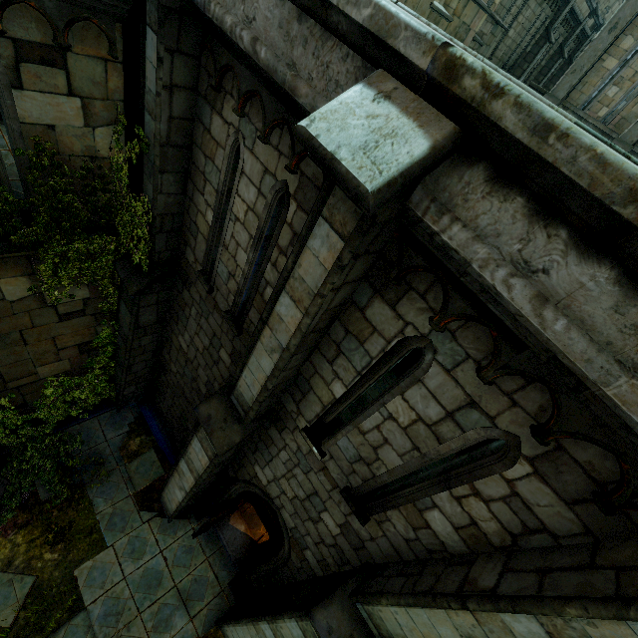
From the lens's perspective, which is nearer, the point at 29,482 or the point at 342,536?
the point at 342,536

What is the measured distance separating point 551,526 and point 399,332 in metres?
1.88

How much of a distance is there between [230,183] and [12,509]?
9.01 m

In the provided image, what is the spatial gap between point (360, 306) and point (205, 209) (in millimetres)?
3099

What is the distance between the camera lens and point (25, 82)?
385 centimetres

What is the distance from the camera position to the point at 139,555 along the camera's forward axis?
768 cm

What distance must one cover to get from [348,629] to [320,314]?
408 cm

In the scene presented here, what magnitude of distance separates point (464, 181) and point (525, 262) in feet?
2.05

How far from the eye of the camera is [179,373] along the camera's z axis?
7.55 meters

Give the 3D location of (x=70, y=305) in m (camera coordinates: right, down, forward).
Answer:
(-5.08, -0.28, 6.52)

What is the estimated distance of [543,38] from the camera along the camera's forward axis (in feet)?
57.9

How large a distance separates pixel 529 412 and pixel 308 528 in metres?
4.41

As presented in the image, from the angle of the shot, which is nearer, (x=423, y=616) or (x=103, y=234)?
(x=423, y=616)

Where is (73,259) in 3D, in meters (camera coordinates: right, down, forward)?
(-4.41, -1.06, 5.73)

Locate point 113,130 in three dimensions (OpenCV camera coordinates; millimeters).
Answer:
(-3010, -2762, 4664)

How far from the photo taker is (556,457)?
7.53ft

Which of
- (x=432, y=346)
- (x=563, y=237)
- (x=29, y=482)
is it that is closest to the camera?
(x=563, y=237)

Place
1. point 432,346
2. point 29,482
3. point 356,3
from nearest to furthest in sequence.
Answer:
point 356,3 → point 432,346 → point 29,482

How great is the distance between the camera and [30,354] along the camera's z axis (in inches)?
265

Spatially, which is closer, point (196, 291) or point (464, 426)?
point (464, 426)

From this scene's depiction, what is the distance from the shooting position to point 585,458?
85.0 inches

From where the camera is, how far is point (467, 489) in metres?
2.92

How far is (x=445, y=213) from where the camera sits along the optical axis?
6.94 feet
